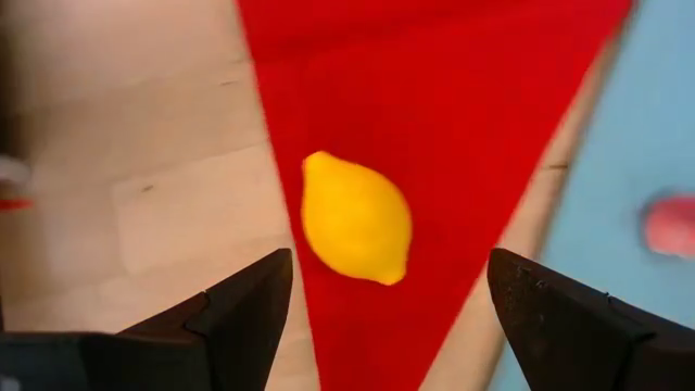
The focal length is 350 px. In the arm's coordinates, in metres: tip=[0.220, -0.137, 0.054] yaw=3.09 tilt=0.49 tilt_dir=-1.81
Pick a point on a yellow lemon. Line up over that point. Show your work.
Yellow lemon: pixel (357, 230)
Spot straight below the gripper: (370, 257)
Gap right in the image ≈ -0.005 m
Gap up in the image ≈ 0.011 m
Image right, in the arm's axes = (cos(yaw), sin(yaw)) = (cos(3.09), sin(3.09)) = (-0.999, 0.052)
Image up, in the arm's axes = (-sin(yaw), cos(yaw)) = (-0.052, -0.999)
Move = gap right × image right + gap up × image up = -0.005 × (-0.999, 0.052) + 0.011 × (-0.052, -0.999) = (0.004, -0.011) m
Goal = tip + move = (0.220, -0.137) + (0.004, -0.011) = (0.224, -0.148) m
Length of the move = √(0.004² + (-0.011)²) = 0.012 m
Lined up to begin with (within 0.02 m)? 0.012 < 0.02, so yes
